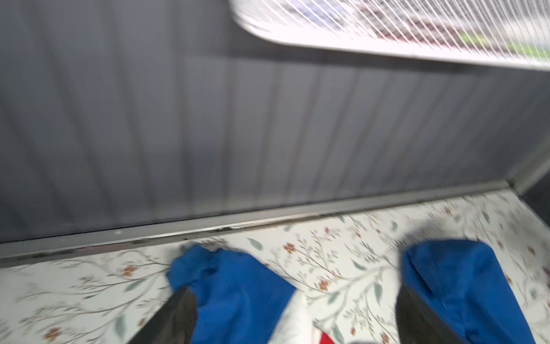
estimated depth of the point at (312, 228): 49.8cm.
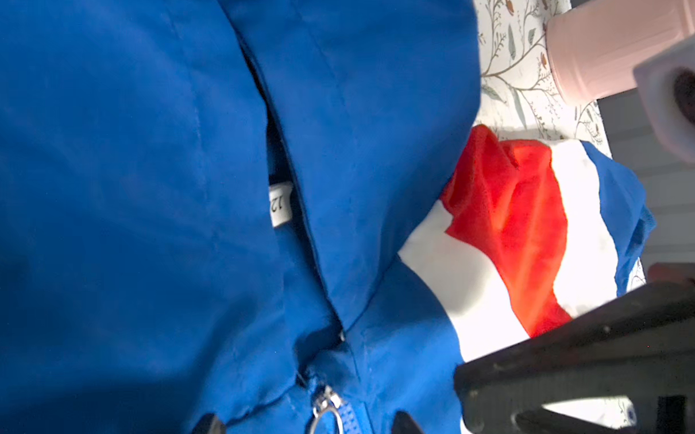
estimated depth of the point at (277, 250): 12.0cm.
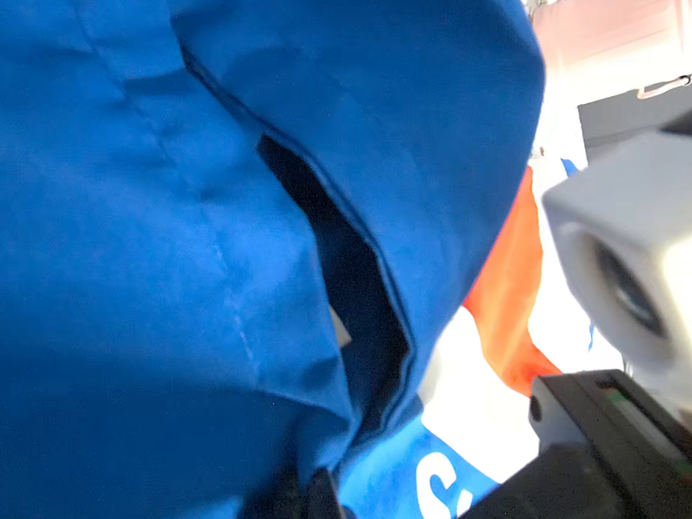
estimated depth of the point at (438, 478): 18.1cm.
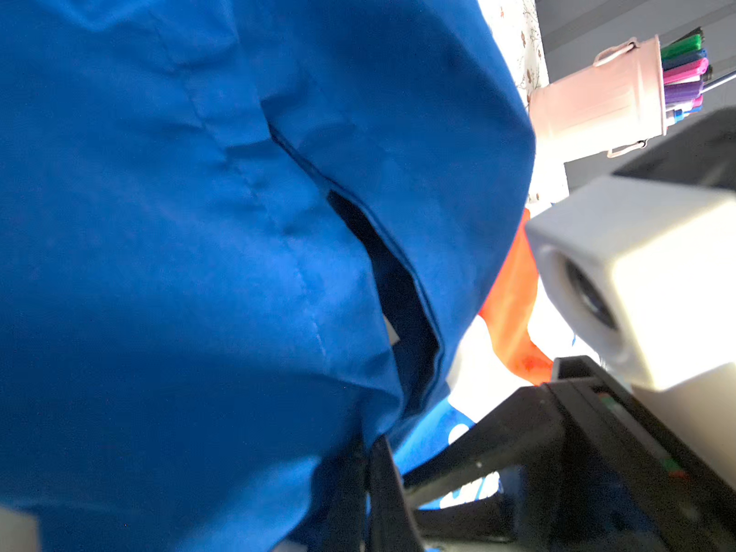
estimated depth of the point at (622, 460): 8.3cm.
